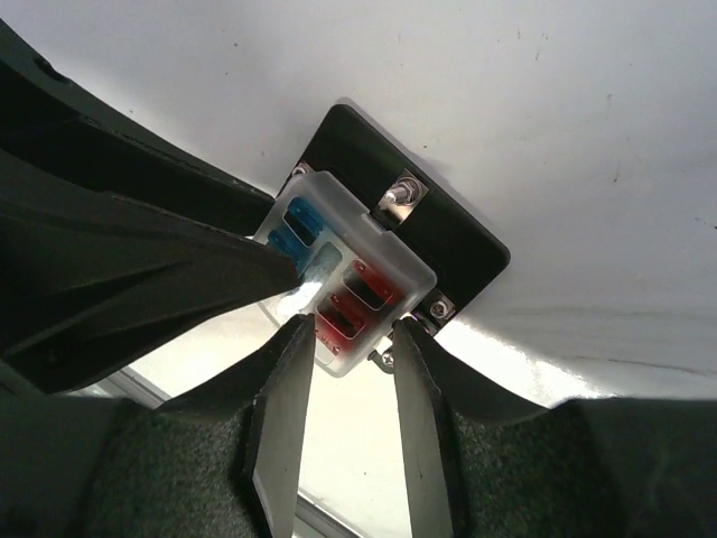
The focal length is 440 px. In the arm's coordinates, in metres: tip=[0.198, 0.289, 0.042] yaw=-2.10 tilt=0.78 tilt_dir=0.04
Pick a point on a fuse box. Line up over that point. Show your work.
Fuse box: pixel (364, 279)
Going straight down, the gripper lands at: (352, 320)
Error right in the image ≈ 0.005 m
Error up in the image ≈ 0.015 m
Image right, in the arm's axes = (cos(yaw), sin(yaw)) = (cos(-2.10), sin(-2.10)) = (-0.505, -0.863)
Image up, in the arm's axes = (-sin(yaw), cos(yaw)) = (0.863, -0.505)
Move = error right * image right + error up * image up = 0.005 * (-0.505, -0.863) + 0.015 * (0.863, -0.505) = (0.010, -0.012) m
Goal = tip + move = (0.198, 0.289) + (0.010, -0.012) = (0.208, 0.277) m
Distance to move = sqrt(0.010^2 + (-0.012)^2) = 0.016 m
Lined up before moving (within 0.02 m)? 0.016 < 0.02, so yes
